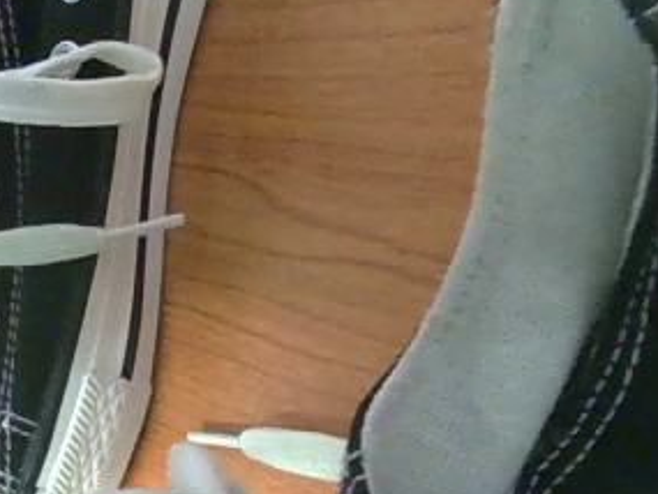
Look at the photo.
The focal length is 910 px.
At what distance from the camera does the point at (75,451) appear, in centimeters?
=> 21 centimeters.
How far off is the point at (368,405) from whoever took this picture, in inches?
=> 5 inches.
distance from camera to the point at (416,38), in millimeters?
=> 186 millimeters.
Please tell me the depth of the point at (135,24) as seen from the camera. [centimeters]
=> 21 centimeters.
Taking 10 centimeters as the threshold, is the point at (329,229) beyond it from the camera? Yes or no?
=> Yes.
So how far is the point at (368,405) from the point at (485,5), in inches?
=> 4 inches.
